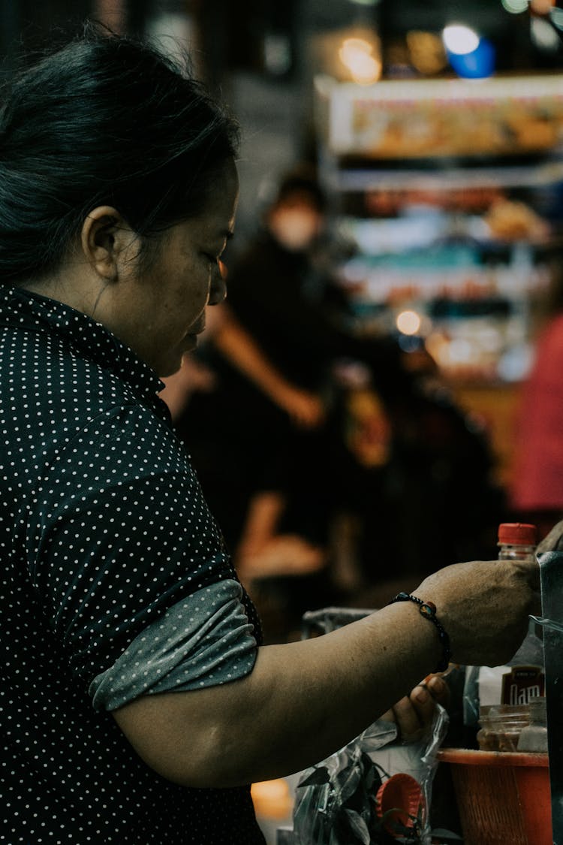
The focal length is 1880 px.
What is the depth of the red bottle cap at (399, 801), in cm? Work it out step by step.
Edge pixels: (399, 773), (399, 837)
Physical size ~ 5.6 cm
Apparent size = 837 - 773 = 64 px
Depth = focal length * physical size / apparent size = 1880 * 5.6 / 64 = 164.5 cm
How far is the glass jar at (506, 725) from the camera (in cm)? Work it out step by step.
Edge pixels: (479, 724), (529, 724)
Physical size ~ 4.4 cm
Apparent size = 529 - 479 = 50 px
Depth = focal length * physical size / apparent size = 1880 * 4.4 / 50 = 165.4 cm
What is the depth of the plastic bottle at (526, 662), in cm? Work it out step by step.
Edge pixels: (530, 525), (476, 742)
Physical size ~ 20.2 cm
Apparent size = sqrt((530 - 476)**2 + (742 - 525)**2) = 224 px
Depth = focal length * physical size / apparent size = 1880 * 20.2 / 224 = 169.5 cm
